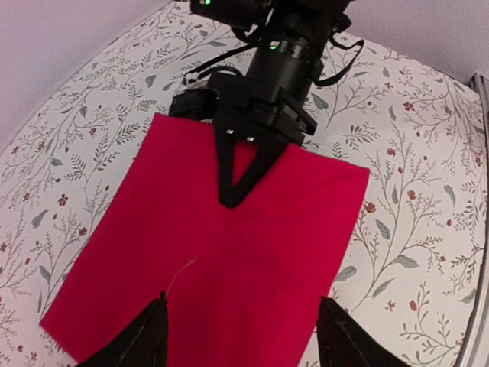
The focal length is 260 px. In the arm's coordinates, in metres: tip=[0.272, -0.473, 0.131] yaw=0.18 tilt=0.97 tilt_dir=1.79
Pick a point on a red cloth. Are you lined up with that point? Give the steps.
Red cloth: pixel (234, 301)
Spot straight below the gripper: (251, 314)
Error right in the picture ≈ -0.013 m
Error up in the picture ≈ 0.009 m
Picture right, in the arm's axes = (cos(yaw), sin(yaw)) = (cos(0.18), sin(0.18)) = (0.984, 0.179)
Picture up, in the arm's axes = (-sin(yaw), cos(yaw)) = (-0.179, 0.984)
Move = error right · picture right + error up · picture up = -0.013 · (0.984, 0.179) + 0.009 · (-0.179, 0.984) = (-0.014, 0.007) m
Goal = tip + move = (0.272, -0.473) + (-0.014, 0.007) = (0.258, -0.466) m
Distance to move = √((-0.014)² + 0.007²) = 0.016 m
Lined up (within 0.02 m)? 0.016 < 0.02, so yes
